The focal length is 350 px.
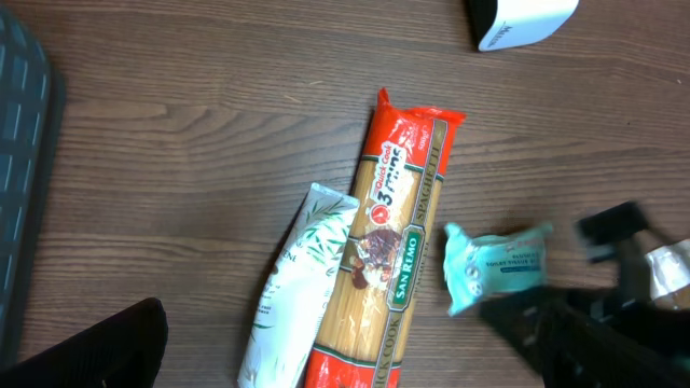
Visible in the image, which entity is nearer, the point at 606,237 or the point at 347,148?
the point at 606,237

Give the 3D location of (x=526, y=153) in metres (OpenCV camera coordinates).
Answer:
(0.197, -0.046, 0.381)

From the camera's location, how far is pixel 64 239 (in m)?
0.31

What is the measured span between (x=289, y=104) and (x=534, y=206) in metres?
0.28

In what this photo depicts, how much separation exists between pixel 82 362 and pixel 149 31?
351 mm

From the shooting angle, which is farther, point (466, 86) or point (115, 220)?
point (466, 86)

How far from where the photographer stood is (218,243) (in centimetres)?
32.8

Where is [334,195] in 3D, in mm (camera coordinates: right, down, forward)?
(-11, 0, 316)

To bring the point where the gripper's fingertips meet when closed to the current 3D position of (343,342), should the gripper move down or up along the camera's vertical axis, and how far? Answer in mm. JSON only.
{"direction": "down", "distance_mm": 98}

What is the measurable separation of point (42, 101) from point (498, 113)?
418 millimetres

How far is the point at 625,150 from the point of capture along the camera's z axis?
1.315ft

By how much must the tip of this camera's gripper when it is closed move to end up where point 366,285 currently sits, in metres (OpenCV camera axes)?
(0.018, 0.047, 0.218)

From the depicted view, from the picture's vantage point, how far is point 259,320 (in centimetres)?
28.8

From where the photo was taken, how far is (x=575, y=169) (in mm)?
389

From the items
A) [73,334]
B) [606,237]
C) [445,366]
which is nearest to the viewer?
[606,237]

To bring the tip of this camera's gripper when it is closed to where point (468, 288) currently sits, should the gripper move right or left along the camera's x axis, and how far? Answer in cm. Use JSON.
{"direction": "right", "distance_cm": 11.3}

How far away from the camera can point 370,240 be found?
12.48 inches

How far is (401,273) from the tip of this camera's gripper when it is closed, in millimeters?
232

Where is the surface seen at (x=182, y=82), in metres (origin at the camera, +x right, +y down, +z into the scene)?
(-0.156, -0.107, 0.331)

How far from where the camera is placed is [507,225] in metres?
0.37

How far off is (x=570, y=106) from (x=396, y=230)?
258 mm

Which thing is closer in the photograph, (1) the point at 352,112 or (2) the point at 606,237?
(2) the point at 606,237

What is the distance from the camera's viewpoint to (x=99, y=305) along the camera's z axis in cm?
31.0

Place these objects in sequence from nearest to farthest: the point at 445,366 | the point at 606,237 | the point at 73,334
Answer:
the point at 606,237
the point at 73,334
the point at 445,366

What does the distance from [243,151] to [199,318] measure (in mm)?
161

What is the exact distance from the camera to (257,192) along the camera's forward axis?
0.34 meters

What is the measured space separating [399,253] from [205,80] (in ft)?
0.81
